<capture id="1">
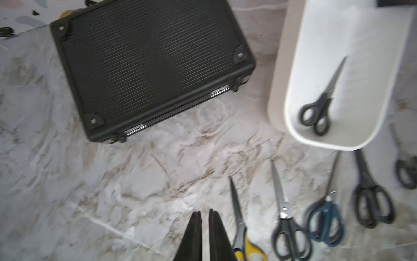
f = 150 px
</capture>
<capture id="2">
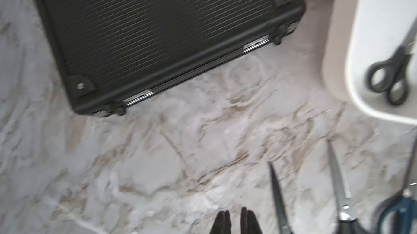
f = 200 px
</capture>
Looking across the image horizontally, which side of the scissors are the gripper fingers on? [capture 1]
Left

